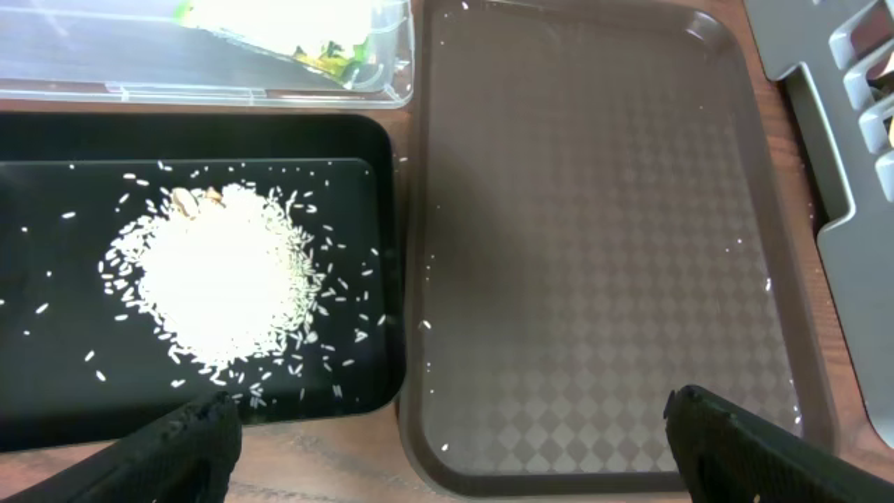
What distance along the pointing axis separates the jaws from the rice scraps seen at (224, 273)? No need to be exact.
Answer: 18cm
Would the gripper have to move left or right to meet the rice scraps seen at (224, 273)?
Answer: left
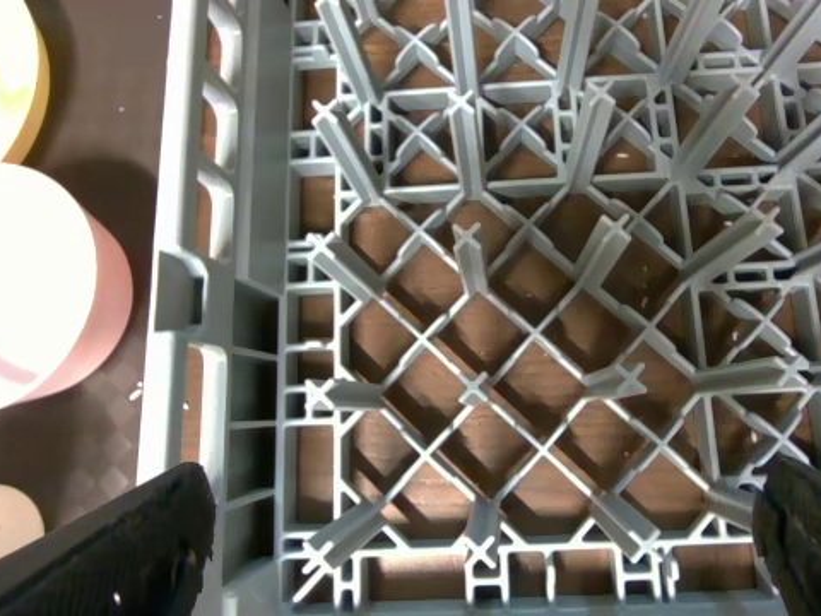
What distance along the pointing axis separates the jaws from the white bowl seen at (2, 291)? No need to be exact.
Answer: 20cm
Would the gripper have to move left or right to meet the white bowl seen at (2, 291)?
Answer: left
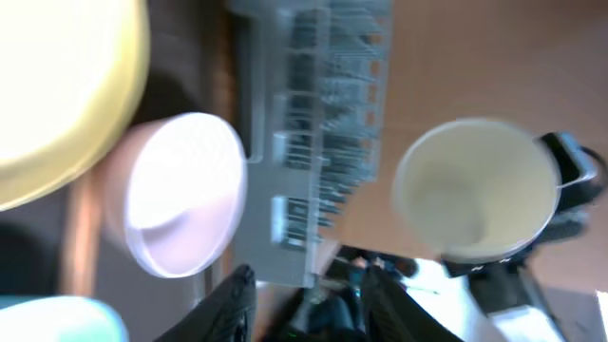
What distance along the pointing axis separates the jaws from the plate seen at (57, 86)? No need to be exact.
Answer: 10cm
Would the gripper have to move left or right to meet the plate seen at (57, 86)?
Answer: left
